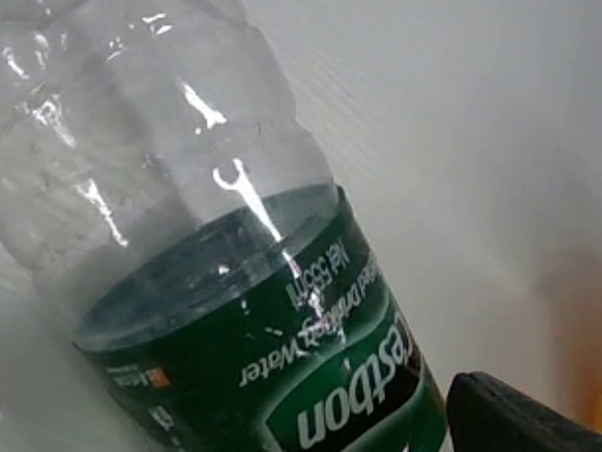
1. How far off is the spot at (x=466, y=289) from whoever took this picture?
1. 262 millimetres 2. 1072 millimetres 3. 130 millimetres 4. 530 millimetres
1
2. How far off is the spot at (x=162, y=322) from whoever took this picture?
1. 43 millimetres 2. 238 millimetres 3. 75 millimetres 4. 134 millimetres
4
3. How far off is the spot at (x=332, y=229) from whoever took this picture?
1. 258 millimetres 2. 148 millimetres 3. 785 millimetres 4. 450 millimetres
2
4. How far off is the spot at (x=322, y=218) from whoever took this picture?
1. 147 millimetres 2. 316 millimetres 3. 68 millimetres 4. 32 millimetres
1
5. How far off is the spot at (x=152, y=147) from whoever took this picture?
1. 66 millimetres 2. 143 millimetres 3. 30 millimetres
2
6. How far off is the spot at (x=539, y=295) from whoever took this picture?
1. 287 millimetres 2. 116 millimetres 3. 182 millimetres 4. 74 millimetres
1
